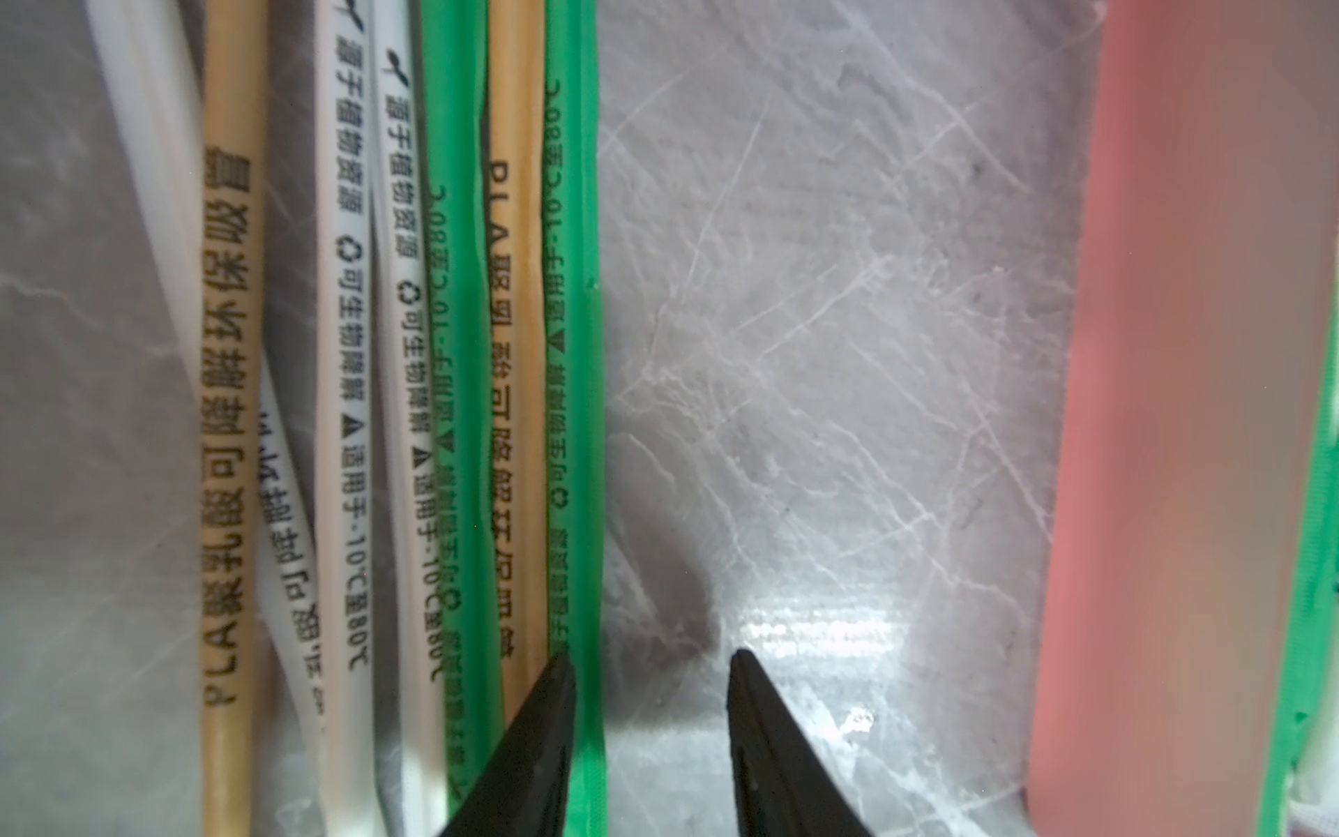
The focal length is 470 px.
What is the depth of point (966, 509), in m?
0.105
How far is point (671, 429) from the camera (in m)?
0.099
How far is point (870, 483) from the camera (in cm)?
10.3
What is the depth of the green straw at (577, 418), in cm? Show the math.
Real span ≈ 1.1 cm
Endpoints: (547, 418), (603, 418)
Span in pixels = 603 - 547 = 56 px
Distance = focal length * real span / span in pixels = 470 * 1.1 / 56 = 9.2 cm
